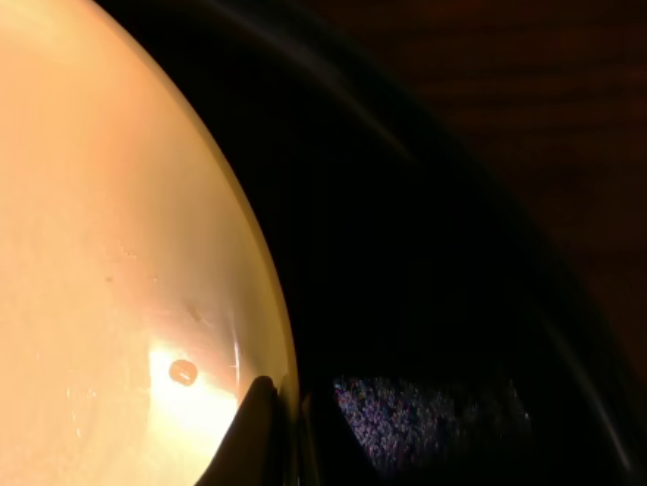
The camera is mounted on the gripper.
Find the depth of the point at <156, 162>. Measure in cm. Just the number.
9.7

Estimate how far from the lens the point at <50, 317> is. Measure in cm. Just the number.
10.5

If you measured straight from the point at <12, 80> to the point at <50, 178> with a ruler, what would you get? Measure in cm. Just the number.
2.2

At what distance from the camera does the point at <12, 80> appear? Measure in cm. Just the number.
9.3

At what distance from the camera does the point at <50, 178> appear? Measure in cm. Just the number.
9.8

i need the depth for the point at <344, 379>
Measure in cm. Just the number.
10.6

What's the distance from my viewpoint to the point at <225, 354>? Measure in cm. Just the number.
10.4

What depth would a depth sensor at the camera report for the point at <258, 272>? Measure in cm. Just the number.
9.7

